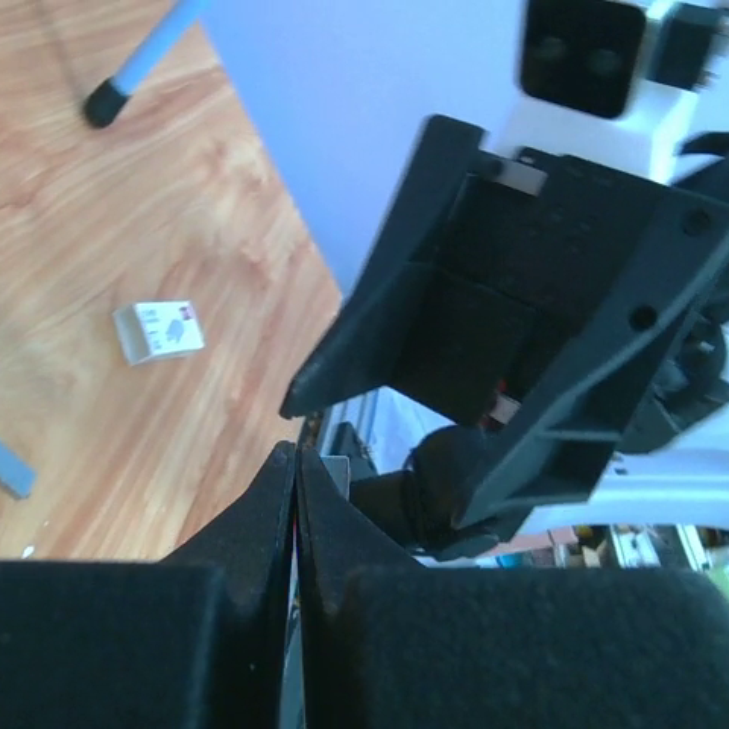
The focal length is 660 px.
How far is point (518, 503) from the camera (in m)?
0.195
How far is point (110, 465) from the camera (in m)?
0.323
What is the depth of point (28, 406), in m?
0.288
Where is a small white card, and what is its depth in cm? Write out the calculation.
Position in the image: (158, 330)
Edge pixels: (154, 300), (164, 357)
Apparent size = sqrt((164 - 154)^2 + (357 - 300)^2) = 58 px
True size: about 3.3 cm
Depth = focal length * true size / apparent size = 660 * 3.3 / 58 = 37.6 cm
